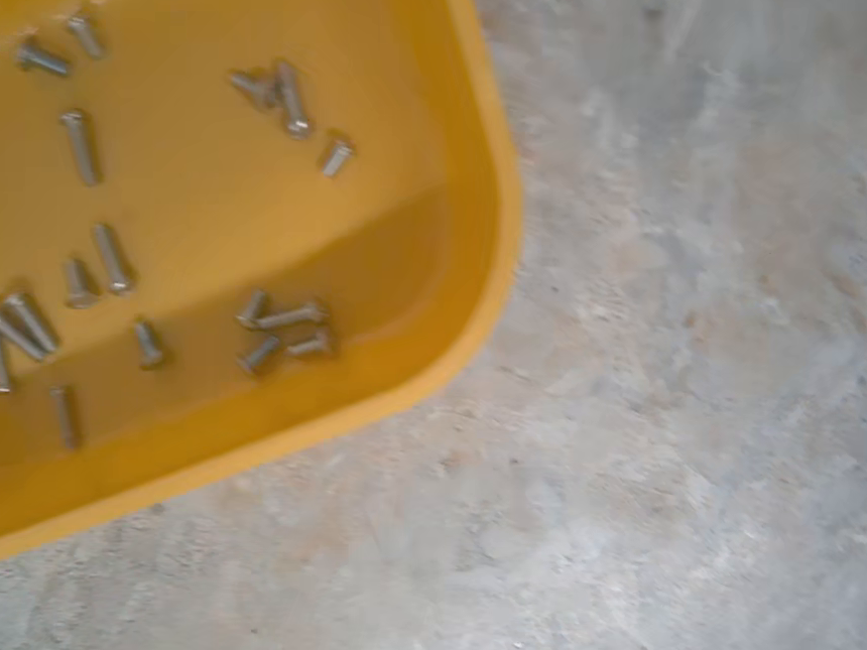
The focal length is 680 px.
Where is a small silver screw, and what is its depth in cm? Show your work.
Pixel: (106, 239)
Edges: (96, 225), (124, 294)
Size in the image = sqrt((124 - 96)^2 + (294 - 225)^2) = 74 px
Actual size: about 2.4 cm
Distance = focal length * actual size / size in the image = 680 * 2.4 / 74 = 22.1 cm
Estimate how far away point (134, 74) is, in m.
0.226
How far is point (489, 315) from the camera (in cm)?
16.7
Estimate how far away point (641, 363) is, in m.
0.229
